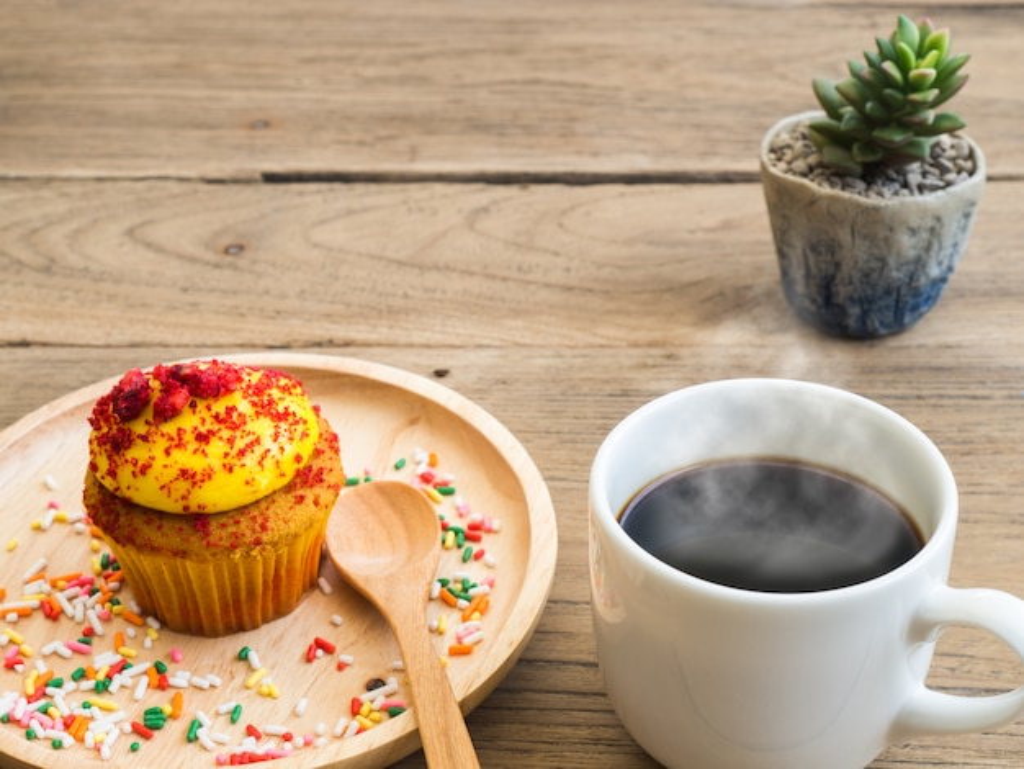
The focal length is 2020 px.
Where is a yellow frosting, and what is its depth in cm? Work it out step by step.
Location: (202, 436)
Endpoints: (89, 447), (316, 426)
Span in the image = √((316 - 89)² + (447 - 426)²) = 228 px
Physical span ≈ 6.0 cm
Distance = focal length × physical span / span in the image = 2020 × 6.0 / 228 = 53.2 cm
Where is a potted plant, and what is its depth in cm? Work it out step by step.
Location: (875, 187)
Endpoints: (839, 331), (915, 23)
Span in the image = √((915 - 839)² + (331 - 23)²) = 317 px
Physical span ≈ 10.0 cm
Distance = focal length × physical span / span in the image = 2020 × 10.0 / 317 = 63.7 cm
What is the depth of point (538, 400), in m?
0.641
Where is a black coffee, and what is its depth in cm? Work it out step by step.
Location: (772, 526)
Endpoints: (622, 516), (920, 539)
Span in the image = √((920 - 622)² + (539 - 516)²) = 299 px
Physical span ≈ 7.3 cm
Distance = focal length × physical span / span in the image = 2020 × 7.3 / 299 = 49.3 cm
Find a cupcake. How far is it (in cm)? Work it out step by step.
Location: (211, 491)
Endpoints: (179, 367), (251, 629)
Span in the image = √((251 - 179)² + (629 - 367)²) = 272 px
Physical span ≈ 7.2 cm
Distance = focal length × physical span / span in the image = 2020 × 7.2 / 272 = 53.5 cm
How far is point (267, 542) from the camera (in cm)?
53.8
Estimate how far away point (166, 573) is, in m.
0.538
